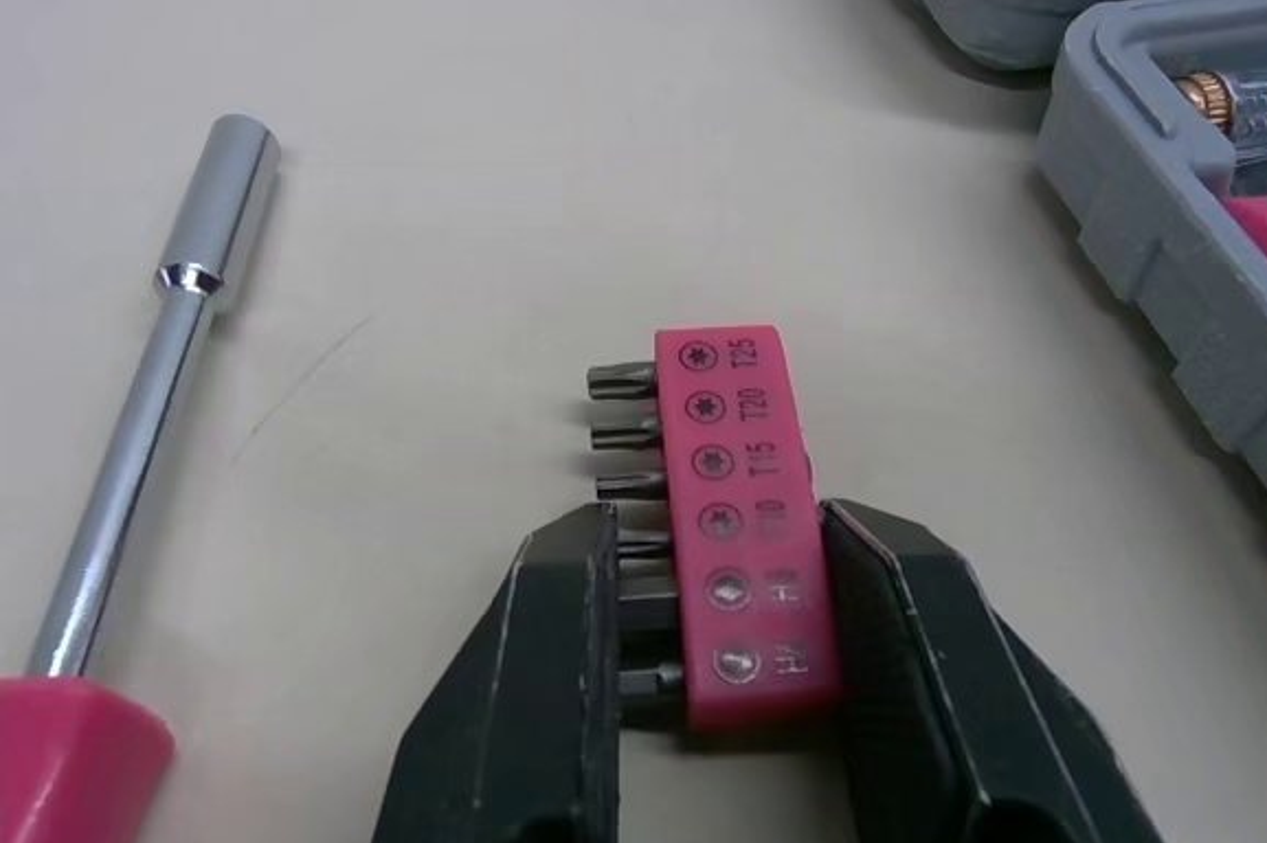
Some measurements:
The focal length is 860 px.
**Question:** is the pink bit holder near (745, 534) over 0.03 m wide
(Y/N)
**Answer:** N.

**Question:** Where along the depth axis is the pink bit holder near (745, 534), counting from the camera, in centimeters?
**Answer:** Roughly 9 cm.

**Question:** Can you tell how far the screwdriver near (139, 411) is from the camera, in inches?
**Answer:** Roughly 4 in.

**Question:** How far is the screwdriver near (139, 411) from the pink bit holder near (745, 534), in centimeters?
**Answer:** Roughly 7 cm.

